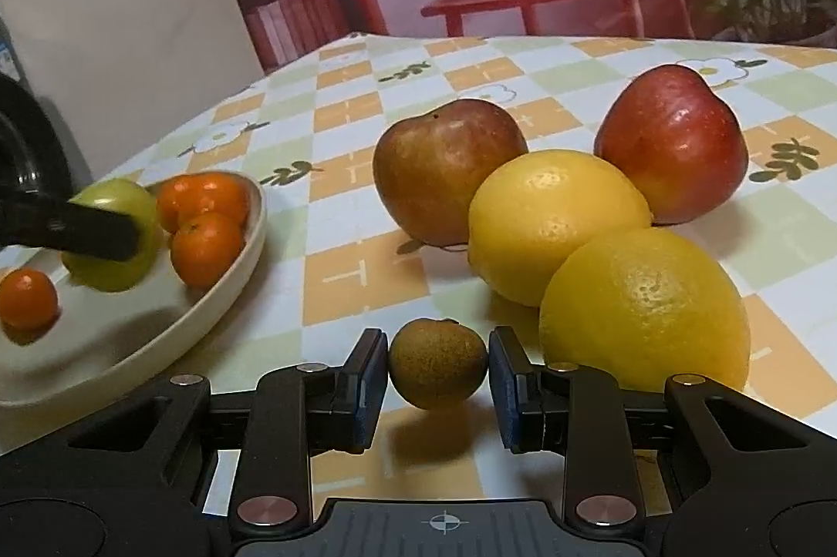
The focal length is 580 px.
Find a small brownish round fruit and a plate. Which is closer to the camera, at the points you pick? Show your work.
Small brownish round fruit: pixel (438, 363), depth ≈ 13.3 cm
Plate: pixel (102, 347), depth ≈ 24.6 cm
Comparison: 13.3 < 24.6
Closer to the camera: small brownish round fruit
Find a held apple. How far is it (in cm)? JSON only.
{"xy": [140, 206], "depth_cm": 21.9}
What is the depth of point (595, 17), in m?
0.913
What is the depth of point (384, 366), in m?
0.129
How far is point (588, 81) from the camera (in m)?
0.385
